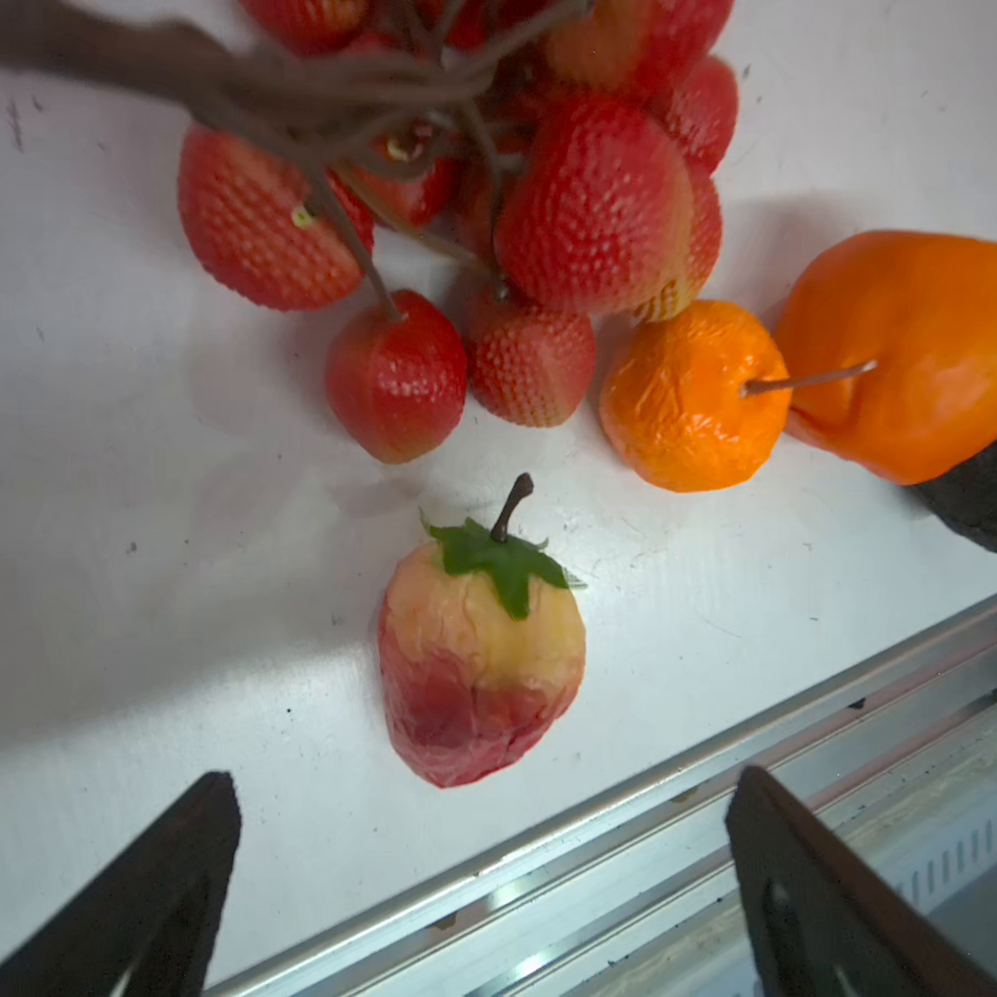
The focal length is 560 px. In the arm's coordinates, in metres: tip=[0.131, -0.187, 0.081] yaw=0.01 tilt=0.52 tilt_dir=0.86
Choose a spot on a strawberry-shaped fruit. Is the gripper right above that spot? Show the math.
Strawberry-shaped fruit: pixel (483, 631)
Where the gripper would land: (410, 710)
Gap right in the image ≈ 0.014 m
Gap up in the image ≈ 0.018 m
Image right, in the arm's axes = (cos(yaw), sin(yaw)) = (cos(0.01), sin(0.01)) = (1.000, 0.010)
Image up, in the arm's axes = (-sin(yaw), cos(yaw)) = (-0.010, 1.000)
Move = gap right × image right + gap up × image up = 0.014 × (1.000, 0.010) + 0.018 × (-0.010, 1.000) = (0.014, 0.018) m
Target = tip + move = (0.131, -0.187) + (0.014, 0.018) = (0.145, -0.169) m
Distance to move = √(0.014² + 0.018²) = 0.023 m
Lined up (within 0.02 m)? 0.023 ≥ 0.02, so no
